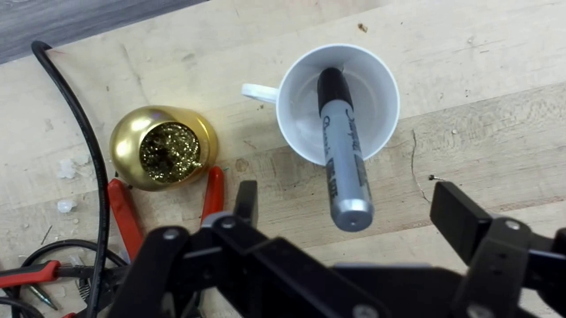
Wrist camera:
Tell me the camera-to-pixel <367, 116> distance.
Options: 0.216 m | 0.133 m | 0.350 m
0.216 m

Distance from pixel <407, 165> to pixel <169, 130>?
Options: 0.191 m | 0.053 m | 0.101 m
0.191 m

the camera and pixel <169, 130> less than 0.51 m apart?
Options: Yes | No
Yes

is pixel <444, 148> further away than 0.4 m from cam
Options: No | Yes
No

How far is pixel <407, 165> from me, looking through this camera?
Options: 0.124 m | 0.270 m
0.270 m

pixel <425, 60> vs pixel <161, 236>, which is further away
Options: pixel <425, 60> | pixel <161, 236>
pixel <425, 60>

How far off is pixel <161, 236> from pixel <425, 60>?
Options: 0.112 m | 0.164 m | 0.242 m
0.242 m

